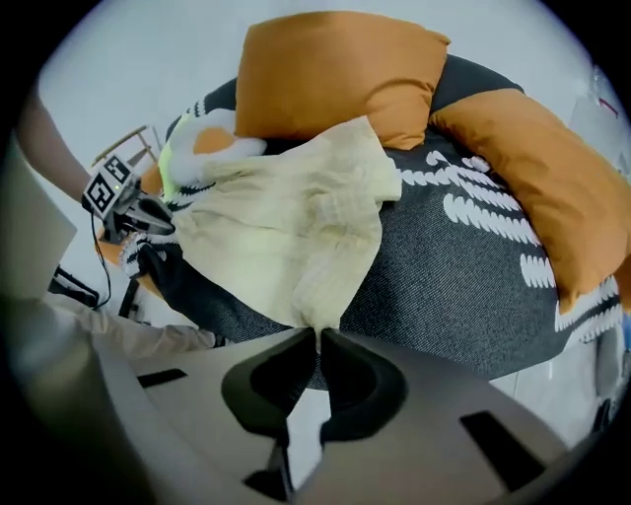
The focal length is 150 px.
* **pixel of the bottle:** Can't see any bottle
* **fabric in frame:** Yep
